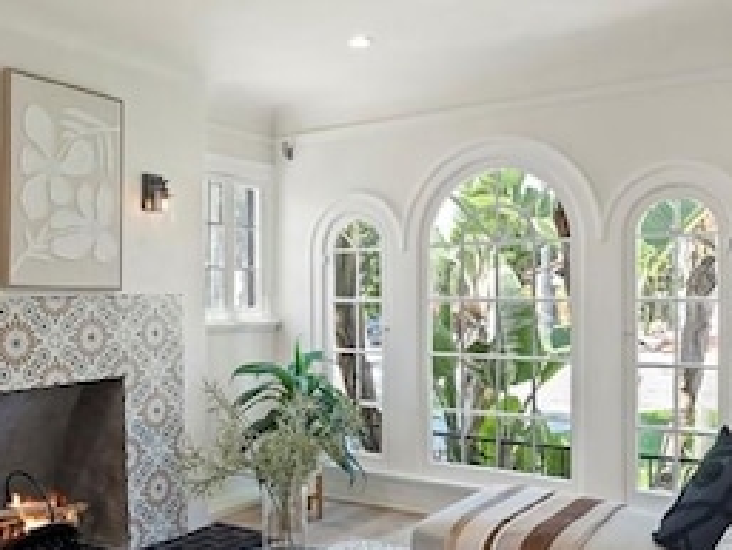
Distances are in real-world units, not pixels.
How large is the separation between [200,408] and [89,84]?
185 cm

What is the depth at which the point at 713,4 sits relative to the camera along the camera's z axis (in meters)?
3.86

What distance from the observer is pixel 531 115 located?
4.78 metres

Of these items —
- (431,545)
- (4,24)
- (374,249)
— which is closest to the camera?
(431,545)

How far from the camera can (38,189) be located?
12.3 ft

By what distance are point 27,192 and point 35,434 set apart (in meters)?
1.38

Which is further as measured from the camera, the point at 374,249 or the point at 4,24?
the point at 374,249

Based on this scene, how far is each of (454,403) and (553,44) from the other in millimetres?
2069

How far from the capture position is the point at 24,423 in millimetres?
4261

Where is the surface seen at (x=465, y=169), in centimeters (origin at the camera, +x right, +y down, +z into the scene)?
(56, -60, 500)

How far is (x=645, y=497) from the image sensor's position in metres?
4.48

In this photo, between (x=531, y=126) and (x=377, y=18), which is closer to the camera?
(x=377, y=18)

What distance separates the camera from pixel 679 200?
14.5 feet

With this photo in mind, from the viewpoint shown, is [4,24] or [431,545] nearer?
[431,545]

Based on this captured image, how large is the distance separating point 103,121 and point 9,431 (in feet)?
5.37

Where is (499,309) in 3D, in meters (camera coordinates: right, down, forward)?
(0.74, 0.20, 4.93)

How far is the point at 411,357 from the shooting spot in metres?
5.17

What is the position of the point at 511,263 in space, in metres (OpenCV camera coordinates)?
(0.80, -0.06, 4.89)

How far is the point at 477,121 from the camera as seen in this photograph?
4.93 meters

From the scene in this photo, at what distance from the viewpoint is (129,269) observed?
4286mm

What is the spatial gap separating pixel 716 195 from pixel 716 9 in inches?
34.4

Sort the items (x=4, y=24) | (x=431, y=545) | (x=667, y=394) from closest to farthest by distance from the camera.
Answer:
(x=431, y=545) < (x=4, y=24) < (x=667, y=394)

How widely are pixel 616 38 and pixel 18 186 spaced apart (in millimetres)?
2920
